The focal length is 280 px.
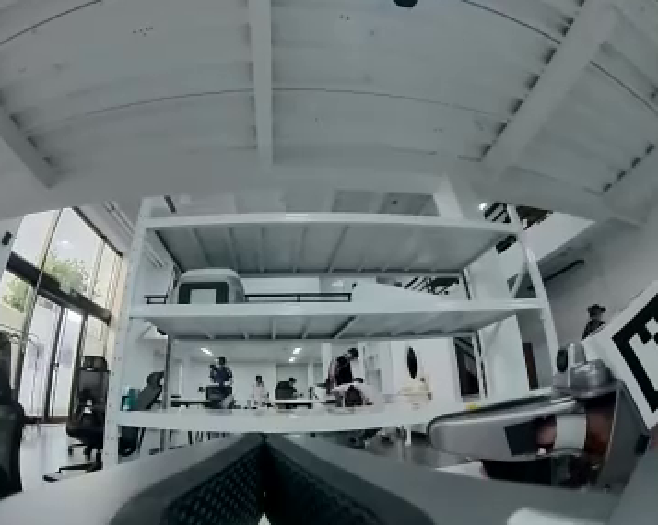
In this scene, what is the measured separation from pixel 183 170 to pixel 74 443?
360.3 cm

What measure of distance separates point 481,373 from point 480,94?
190.1 cm

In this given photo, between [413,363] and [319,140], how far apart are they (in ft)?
12.629

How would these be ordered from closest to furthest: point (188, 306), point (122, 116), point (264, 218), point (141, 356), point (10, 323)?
point (188, 306) < point (264, 218) < point (122, 116) < point (10, 323) < point (141, 356)

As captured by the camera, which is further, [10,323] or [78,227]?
[78,227]

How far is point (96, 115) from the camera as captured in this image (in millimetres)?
1429

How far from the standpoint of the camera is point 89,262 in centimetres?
461.0

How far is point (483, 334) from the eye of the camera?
1.755 m

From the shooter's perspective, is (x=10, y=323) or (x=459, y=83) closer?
(x=459, y=83)

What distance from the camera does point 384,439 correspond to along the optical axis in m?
4.060

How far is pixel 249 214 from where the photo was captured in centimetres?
119.4

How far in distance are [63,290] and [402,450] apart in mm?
6375

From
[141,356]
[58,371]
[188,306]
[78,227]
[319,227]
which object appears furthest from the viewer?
[141,356]

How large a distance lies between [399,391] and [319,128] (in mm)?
4282

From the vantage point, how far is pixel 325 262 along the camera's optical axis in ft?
5.503

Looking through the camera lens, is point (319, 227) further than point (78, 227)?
No

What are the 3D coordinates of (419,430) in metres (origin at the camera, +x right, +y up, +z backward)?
(1.531, -2.544, -3.931)

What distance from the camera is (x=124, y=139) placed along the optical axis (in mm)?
1673

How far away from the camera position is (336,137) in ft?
6.931

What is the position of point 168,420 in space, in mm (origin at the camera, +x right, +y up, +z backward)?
(-533, -544, -743)

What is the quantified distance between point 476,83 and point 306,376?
6.605 meters

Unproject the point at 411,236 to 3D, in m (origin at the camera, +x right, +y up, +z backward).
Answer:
(0.429, 0.136, -1.477)

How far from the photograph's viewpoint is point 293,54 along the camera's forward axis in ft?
4.905
